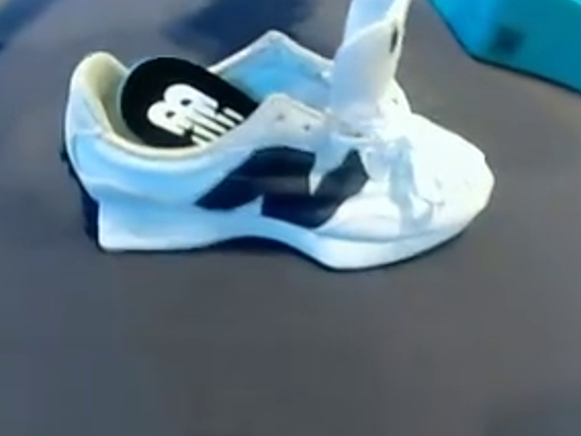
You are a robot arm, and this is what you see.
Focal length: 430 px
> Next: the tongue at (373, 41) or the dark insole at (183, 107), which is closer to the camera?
the tongue
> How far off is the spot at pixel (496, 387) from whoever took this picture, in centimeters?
26 centimeters
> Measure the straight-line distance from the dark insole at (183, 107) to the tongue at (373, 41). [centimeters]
12 centimeters
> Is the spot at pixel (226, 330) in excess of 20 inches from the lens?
no
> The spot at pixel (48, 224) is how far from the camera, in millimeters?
282 millimeters
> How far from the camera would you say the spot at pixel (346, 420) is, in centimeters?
23 centimeters
